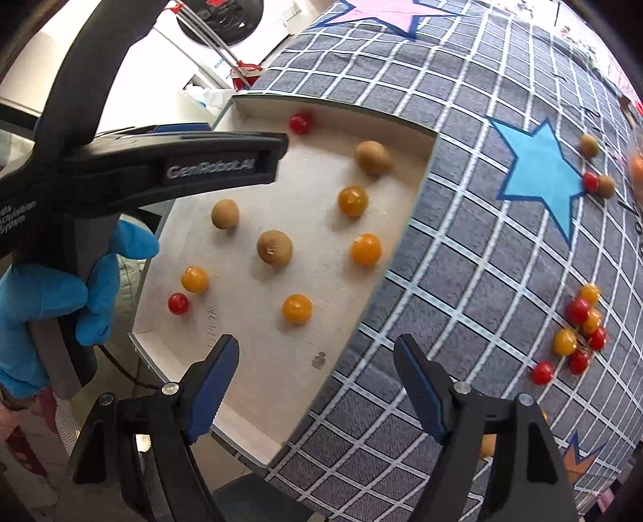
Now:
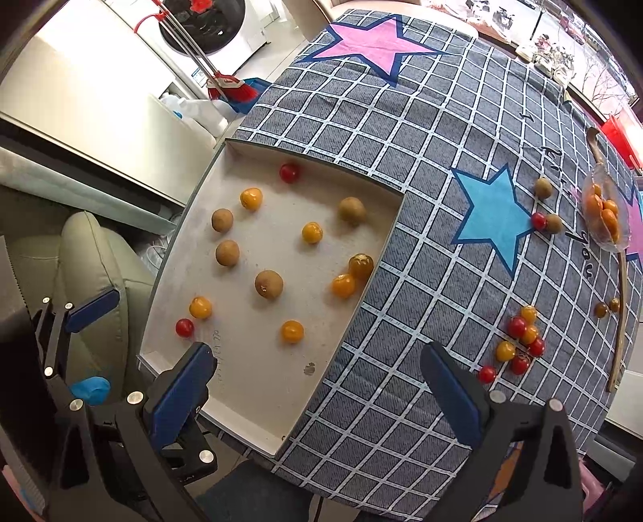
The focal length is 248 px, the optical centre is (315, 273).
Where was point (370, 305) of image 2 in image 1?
[397, 274]
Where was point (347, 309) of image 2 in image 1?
[367, 280]
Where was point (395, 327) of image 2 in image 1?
[429, 304]
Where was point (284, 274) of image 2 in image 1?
[292, 237]
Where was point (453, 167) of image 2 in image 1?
[489, 115]
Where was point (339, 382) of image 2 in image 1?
[353, 377]
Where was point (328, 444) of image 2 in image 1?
[335, 455]
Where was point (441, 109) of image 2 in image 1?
[467, 59]
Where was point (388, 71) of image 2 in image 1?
[406, 29]
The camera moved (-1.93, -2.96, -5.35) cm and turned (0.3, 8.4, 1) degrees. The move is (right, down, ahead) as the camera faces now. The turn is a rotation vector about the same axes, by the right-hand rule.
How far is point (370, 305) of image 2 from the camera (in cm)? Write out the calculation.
Same point in image 1: (397, 274)
Lens distortion: small
Without the rotation = (397, 274) rotated by (-0.3, -8.4, -1) degrees = (358, 274)
Disparity in y = 274 - 305 = -31 px
Pixels from centre = 274 - 273 = 1 px
Depth = (focal length * move down - pixels from centre * move ahead) / disparity = (248 * (-2.96) - 1 * (-5.35)) / (-31) = (-734.08 - (-5.35)) / (-31) = -728.73 / (-31) = 23.5 cm
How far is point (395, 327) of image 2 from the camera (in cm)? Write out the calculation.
Same point in image 1: (429, 304)
Lens distortion: too large to triangulate
Depth ~ 22.6 cm
